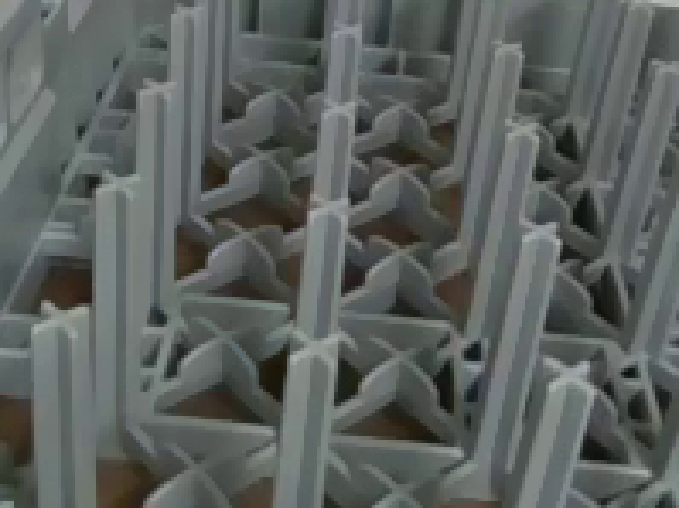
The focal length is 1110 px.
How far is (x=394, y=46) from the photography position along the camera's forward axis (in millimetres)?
514

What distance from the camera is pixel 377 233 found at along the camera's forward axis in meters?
0.42

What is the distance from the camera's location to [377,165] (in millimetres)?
438

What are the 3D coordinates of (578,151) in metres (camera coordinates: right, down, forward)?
(0.102, -0.044, 0.474)

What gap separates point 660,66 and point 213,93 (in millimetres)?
186

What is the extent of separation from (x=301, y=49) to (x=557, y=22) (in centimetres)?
11.8

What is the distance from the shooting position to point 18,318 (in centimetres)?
35.2

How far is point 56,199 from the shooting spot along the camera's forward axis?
0.40 m

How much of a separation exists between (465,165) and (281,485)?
0.19 metres

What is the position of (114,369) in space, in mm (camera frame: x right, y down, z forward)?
(-63, 32, 315)

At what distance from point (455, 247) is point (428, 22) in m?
0.15

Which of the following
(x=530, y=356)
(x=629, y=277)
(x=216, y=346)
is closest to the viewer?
(x=530, y=356)

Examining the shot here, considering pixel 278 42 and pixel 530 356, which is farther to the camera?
pixel 278 42

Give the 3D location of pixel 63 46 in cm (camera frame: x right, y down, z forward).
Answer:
(-10.0, -7.5, 39.4)

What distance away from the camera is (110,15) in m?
0.46

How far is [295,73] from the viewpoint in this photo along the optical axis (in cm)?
49.7

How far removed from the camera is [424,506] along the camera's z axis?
0.31 meters

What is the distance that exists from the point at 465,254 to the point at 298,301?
7.1 cm

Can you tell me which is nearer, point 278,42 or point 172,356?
point 172,356

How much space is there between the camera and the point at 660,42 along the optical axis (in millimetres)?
496

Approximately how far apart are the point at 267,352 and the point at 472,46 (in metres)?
0.19

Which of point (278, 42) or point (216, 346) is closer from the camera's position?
point (216, 346)

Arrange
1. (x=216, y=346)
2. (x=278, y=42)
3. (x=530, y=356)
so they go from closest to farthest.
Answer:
(x=530, y=356), (x=216, y=346), (x=278, y=42)
